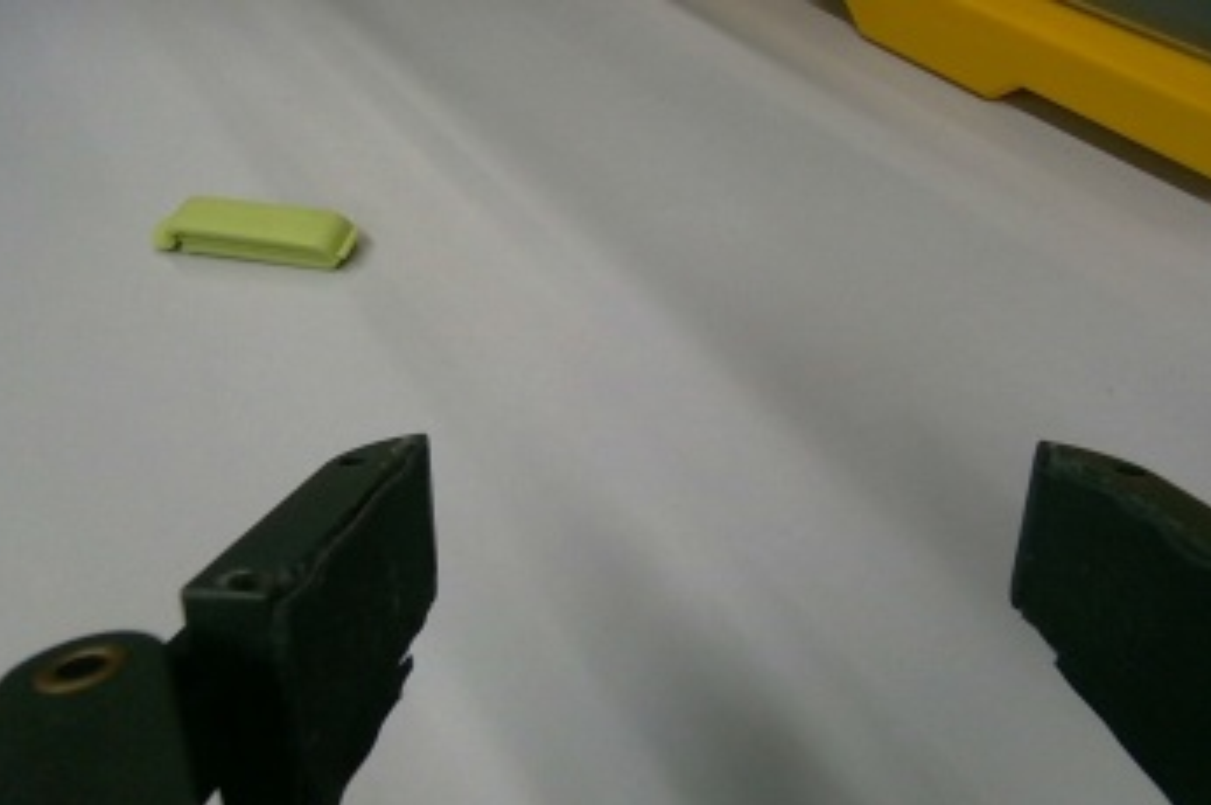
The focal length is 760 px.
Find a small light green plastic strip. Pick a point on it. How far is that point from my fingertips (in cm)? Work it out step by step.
Where the fingertips would meet: pixel (710, 464), depth ≈ 11.2 cm
Small light green plastic strip: pixel (232, 229), depth ≈ 21.0 cm
Forward = object depth - fingertip depth = 21.0 - 11.2 = 9.8 cm
Right of the fingertips ≈ -12.4 cm
Down from the fingertips ≈ -5.9 cm
Total distance = √(forward² + right² + down²) = √(9.8² + (-12.4)² + (-5.9)²) = 16.9 cm
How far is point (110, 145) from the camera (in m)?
0.26
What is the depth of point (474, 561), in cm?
15.8
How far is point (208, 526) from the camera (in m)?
0.17
